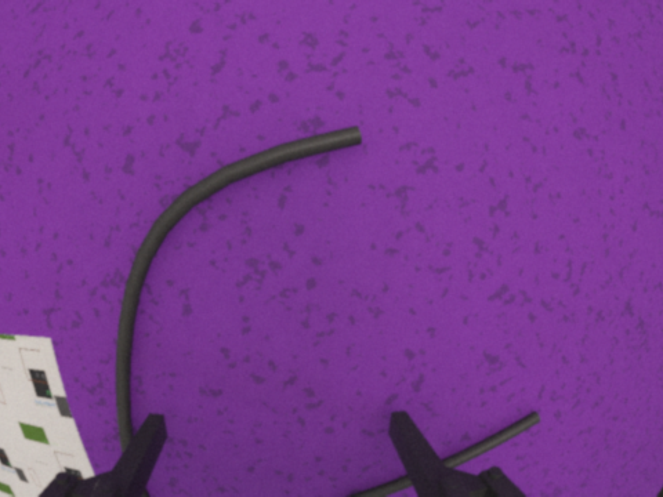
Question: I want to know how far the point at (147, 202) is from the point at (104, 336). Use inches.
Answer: About 2.3in

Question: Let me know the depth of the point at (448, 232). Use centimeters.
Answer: About 13.1cm

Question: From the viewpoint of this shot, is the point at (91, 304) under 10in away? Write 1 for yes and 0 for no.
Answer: 1

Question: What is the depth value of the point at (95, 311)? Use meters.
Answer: About 0.123m

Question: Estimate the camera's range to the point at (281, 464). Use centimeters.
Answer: About 13.9cm

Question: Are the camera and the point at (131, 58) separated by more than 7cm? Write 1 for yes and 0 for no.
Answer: 1

